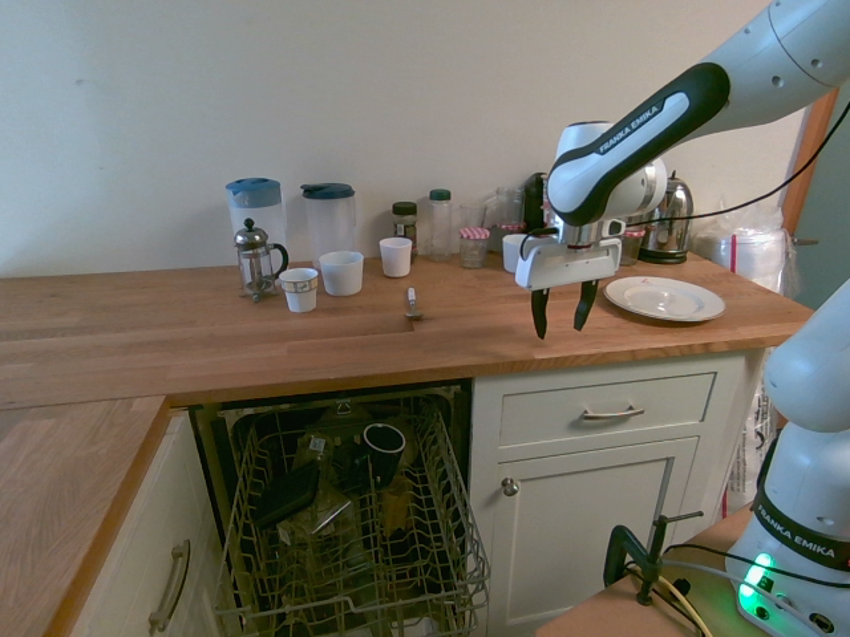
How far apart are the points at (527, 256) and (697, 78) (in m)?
0.338
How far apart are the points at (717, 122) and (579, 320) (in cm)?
43.6
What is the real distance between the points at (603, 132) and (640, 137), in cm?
16.5
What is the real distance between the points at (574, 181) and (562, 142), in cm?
14.5
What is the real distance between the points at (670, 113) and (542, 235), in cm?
28.2
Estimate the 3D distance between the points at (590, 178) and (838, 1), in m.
0.275
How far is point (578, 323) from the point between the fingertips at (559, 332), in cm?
4.2
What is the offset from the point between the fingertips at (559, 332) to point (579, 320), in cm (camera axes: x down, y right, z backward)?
-2.1, 3.8, -0.9
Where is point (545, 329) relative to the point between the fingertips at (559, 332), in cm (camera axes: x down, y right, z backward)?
-0.5, -3.4, 3.5
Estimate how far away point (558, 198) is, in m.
0.709
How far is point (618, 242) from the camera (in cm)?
88.9
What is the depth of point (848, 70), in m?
0.512
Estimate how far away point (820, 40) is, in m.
0.497
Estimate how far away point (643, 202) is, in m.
0.733
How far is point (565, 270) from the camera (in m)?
0.870
